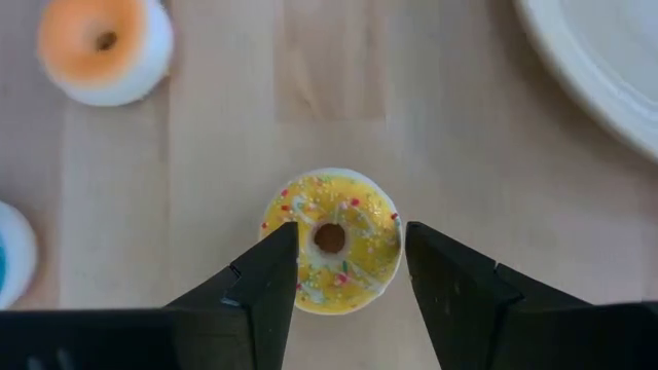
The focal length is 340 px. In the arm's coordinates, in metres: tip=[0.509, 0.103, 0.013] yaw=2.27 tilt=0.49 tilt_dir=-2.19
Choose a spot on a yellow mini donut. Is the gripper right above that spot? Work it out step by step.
Yellow mini donut: at (331, 238)
Where the gripper would land: (360, 242)
Offset right in the picture ≈ -0.010 m
Offset up in the picture ≈ 0.001 m
Picture right, in the arm's axes = (cos(yaw), sin(yaw)) = (cos(2.27), sin(2.27)) = (-0.644, 0.765)
Picture up, in the arm's axes = (-sin(yaw), cos(yaw)) = (-0.765, -0.644)
Move = offset right × picture right + offset up × picture up = -0.010 × (-0.644, 0.765) + 0.001 × (-0.765, -0.644) = (0.006, -0.008) m
Goal = tip + move = (0.509, 0.103) + (0.006, -0.008) = (0.515, 0.095) m
Distance to move = √(0.006² + (-0.008)²) = 0.010 m
Lined up (within 0.02 m)? 0.010 < 0.02, so yes
